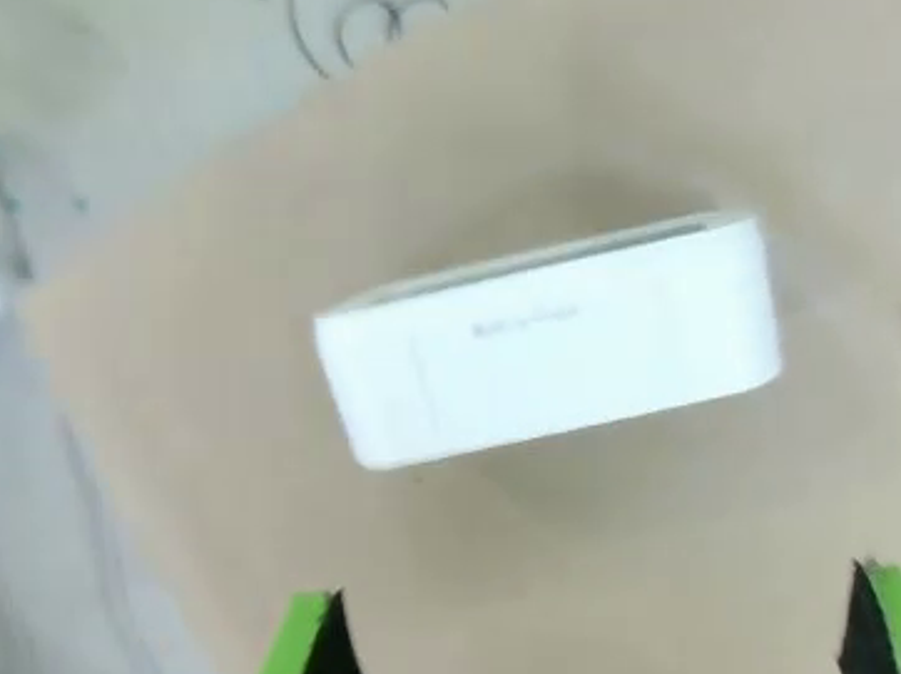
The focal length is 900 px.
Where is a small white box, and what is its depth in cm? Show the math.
Location: (623, 324)
Edges: (332, 389), (769, 292)
Size in pixels = sqrt((769 - 332)**2 + (389 - 292)**2) = 448 px
Real size ~ 13.2 cm
Distance = focal length * real size / size in pixels = 900 * 13.2 / 448 = 26.5 cm
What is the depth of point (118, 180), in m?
1.319
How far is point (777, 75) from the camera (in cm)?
30.2
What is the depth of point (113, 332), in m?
0.345
